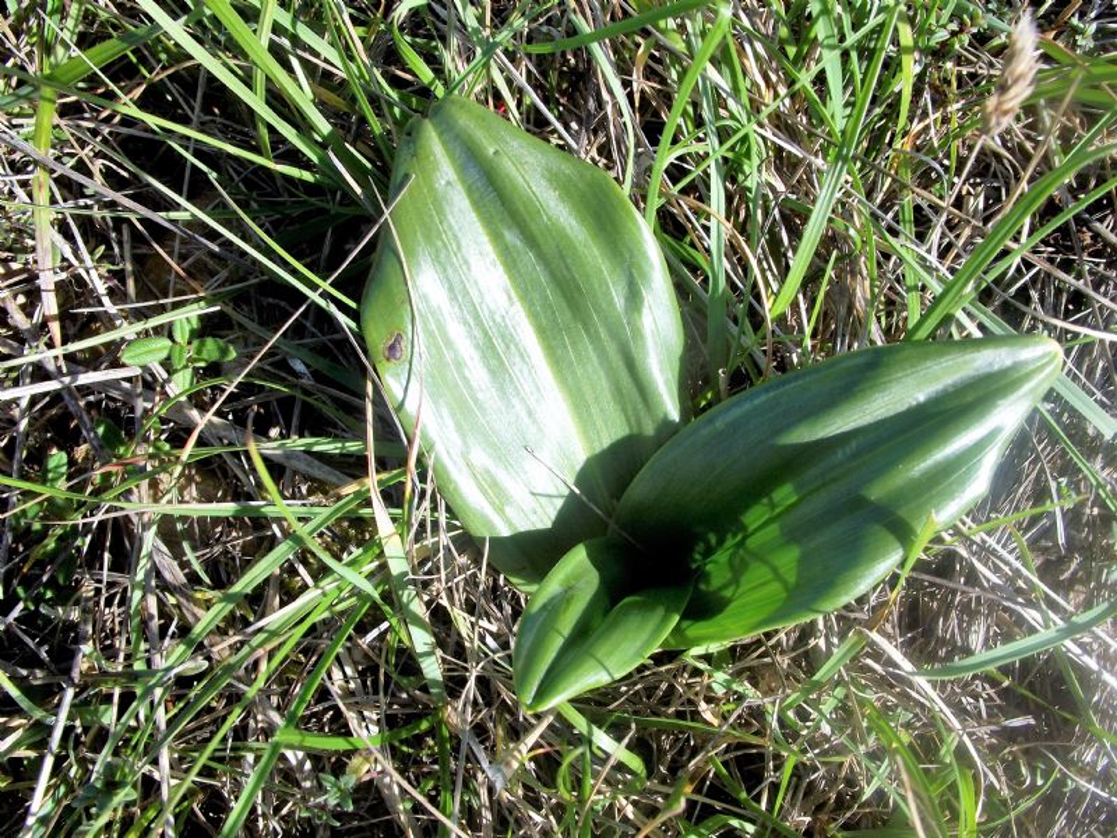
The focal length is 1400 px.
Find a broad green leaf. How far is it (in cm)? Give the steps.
Pixel: (521, 331)
Edges: (462, 101), (567, 549)
Size in the image = √((567 - 462)² + (549 - 101)²) = 460 px
Physical size ≈ 12.5 cm
Distance = focal length × physical size / size in the image = 1400 × 12.5 / 460 = 38.0 cm
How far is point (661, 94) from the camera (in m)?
0.454
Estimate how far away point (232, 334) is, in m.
0.446
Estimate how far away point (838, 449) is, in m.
0.348
